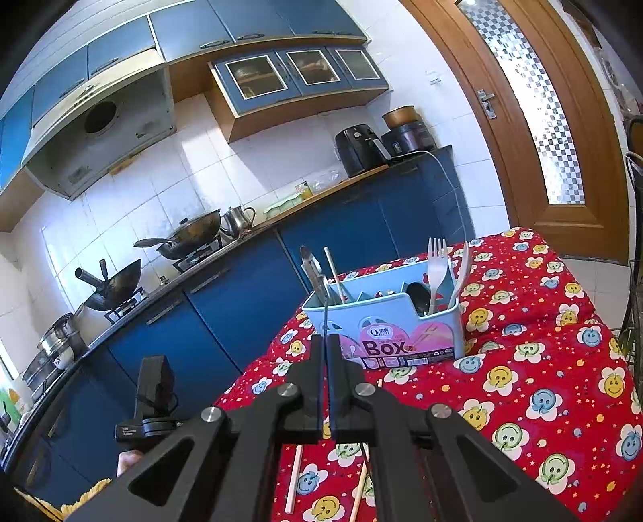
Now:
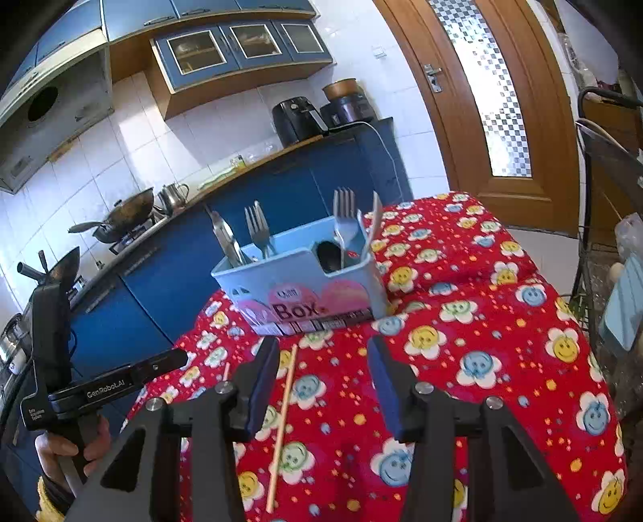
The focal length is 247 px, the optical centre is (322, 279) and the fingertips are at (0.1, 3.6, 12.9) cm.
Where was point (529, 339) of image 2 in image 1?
[586, 378]
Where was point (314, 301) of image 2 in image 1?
[404, 340]
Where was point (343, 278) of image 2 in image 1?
[433, 320]
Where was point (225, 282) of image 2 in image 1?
[315, 317]
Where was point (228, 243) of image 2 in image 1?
[317, 277]
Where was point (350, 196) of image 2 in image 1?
[442, 244]
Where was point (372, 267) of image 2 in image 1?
[458, 310]
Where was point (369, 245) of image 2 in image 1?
[458, 290]
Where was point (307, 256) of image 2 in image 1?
[403, 300]
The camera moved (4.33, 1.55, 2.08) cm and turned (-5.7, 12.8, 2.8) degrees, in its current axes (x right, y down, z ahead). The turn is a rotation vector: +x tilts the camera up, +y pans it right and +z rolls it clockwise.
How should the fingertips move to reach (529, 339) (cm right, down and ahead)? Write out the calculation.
Match in image 1: (586, 378)
Lens distortion: too large to triangulate
Estimated depth: about 15.5 cm
Right of the camera: about 18.3 cm
Down from the camera: about 5.4 cm
From the fingertips = (right, down, depth) - fingertips = (18.3, 5.4, 15.5) - (0.1, 3.6, 12.9) = (18.2, 1.8, 2.6) cm
Between the fingers? no
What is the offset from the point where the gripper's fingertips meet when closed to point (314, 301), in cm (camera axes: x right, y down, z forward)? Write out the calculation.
Match in image 1: (404, 340)
Lens distortion: too large to triangulate
Estimated depth: about 26.7 cm
Right of the camera = (x - centre x) * depth / focal length = (314 - 322) * 26.7 / 247 = -0.9 cm
Down from the camera = (y - centre y) * depth / focal length = (301 - 279) * 26.7 / 247 = 2.4 cm
From the fingertips = (right, down, depth) - fingertips = (-0.9, 2.4, 26.7) - (0.1, 3.6, 12.9) = (-1.0, -1.2, 13.8) cm
Between the fingers? no
